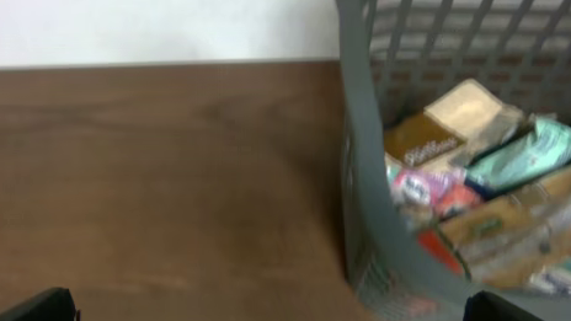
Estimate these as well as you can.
<question>The spot at pixel <172, 80> farther than the spot at pixel <439, 43> by (centimeters)? A rough figure will do. Answer in a sentence.</question>
<answer>The additional distance from the camera to the spot at pixel <172, 80>, beyond the spot at pixel <439, 43>, is 21 centimeters.</answer>
<question>Checking: how far is the spot at pixel <298, 15> from my camera right now (centimeters)? A rough figure will do. Answer in a sentence.</question>
<answer>From where the picture was taken, the spot at pixel <298, 15> is about 57 centimeters away.</answer>
<question>What's the distance to the spot at pixel <426, 197> from the camera position (centimeters)? A rough figure will do. Tell me briefly.</question>
<answer>The depth of the spot at pixel <426, 197> is 43 centimeters.</answer>
<question>What's the range from the camera to the spot at pixel <534, 268> (centimeters)? A rough figure will do. Answer in a sentence.</question>
<answer>In this image, the depth of the spot at pixel <534, 268> is roughly 36 centimeters.</answer>
<question>Quick one: depth of the spot at pixel <522, 151> (centimeters)? A rough figure will do. Answer in a sentence.</question>
<answer>The distance between the lens and the spot at pixel <522, 151> is 40 centimeters.</answer>
<question>Compute the depth of the spot at pixel <465, 246> in camera coordinates. Answer in centimeters. A rough figure will do. Answer in a sentence.</question>
<answer>Seen from the camera, the spot at pixel <465, 246> lies at a depth of 36 centimeters.</answer>
